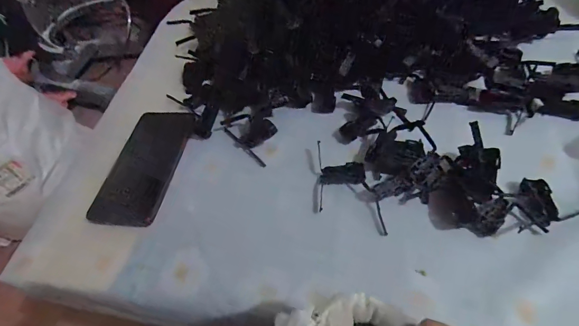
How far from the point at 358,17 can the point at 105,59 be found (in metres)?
1.307

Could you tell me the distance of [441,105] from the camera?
44.5 cm

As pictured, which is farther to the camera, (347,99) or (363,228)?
(347,99)

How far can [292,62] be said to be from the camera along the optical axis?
469mm

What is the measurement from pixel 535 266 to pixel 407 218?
0.115 meters

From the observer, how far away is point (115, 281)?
13.63 inches

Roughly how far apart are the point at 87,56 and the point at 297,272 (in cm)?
137.7

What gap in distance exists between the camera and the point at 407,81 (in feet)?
1.534

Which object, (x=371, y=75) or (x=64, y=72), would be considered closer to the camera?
(x=371, y=75)

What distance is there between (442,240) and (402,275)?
0.054 m

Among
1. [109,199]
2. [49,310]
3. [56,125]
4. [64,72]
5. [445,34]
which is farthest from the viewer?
[64,72]

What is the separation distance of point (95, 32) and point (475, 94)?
55.03 inches

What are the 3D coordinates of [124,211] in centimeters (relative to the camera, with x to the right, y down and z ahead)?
(-17.8, 5.3, 38.3)

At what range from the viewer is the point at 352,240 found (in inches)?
13.78

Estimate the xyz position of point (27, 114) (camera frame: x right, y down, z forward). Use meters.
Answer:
(-0.622, -0.116, 0.842)

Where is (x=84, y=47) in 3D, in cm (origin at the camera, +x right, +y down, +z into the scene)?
(-76.4, -43.0, 132.2)

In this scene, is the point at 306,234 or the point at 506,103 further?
the point at 506,103

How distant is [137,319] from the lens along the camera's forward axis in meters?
0.329

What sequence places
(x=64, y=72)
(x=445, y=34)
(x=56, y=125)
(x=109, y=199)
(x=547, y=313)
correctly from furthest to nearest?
(x=64, y=72)
(x=56, y=125)
(x=445, y=34)
(x=109, y=199)
(x=547, y=313)

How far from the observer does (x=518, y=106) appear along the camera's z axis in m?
0.424

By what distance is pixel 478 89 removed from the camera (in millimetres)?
436

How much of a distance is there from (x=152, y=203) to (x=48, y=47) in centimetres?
104.4

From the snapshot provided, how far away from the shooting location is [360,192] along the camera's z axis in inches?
15.11
